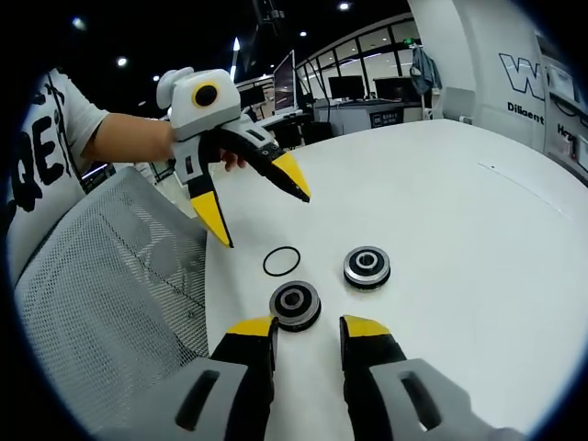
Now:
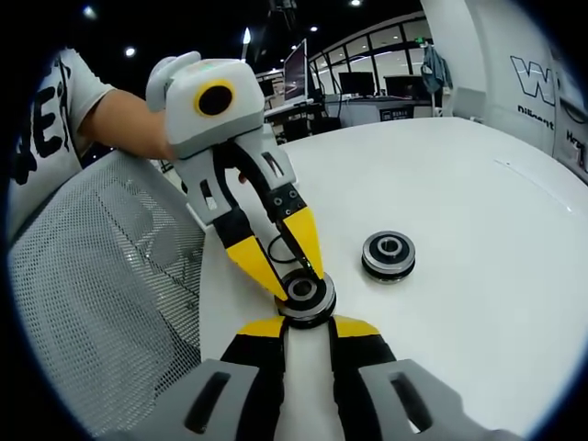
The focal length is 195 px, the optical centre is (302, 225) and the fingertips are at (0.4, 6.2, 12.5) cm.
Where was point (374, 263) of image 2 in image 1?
[353, 276]
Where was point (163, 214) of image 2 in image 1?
[161, 227]
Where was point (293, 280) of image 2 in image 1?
[285, 291]
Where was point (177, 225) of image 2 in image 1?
[175, 238]
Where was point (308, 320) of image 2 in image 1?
[297, 325]
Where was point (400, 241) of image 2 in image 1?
[376, 255]
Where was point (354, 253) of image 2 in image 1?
[337, 266]
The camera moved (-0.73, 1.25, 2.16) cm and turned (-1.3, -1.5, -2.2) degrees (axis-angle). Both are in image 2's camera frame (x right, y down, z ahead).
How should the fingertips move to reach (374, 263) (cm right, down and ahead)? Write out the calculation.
Match in image 1: (353, 276)
Lens distortion: too large to triangulate
Depth ~ 13.1 cm
Right of the camera ~ 5.1 cm
Down from the camera ~ 2.7 cm
Offset = (right, down, depth) - fingertips = (5.1, 2.7, 13.1) - (0.4, 6.2, 12.5) = (4.7, -3.5, 0.6) cm
Between the fingers? no
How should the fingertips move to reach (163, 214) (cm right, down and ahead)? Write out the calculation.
Match in image 1: (161, 227)
Lens distortion: too large to triangulate
Depth ~ 21.2 cm
Right of the camera ~ -18.5 cm
Down from the camera ~ -1.5 cm
Offset = (right, down, depth) - fingertips = (-18.5, -1.5, 21.2) - (0.4, 6.2, 12.5) = (-18.9, -7.7, 8.7) cm
Between the fingers? no
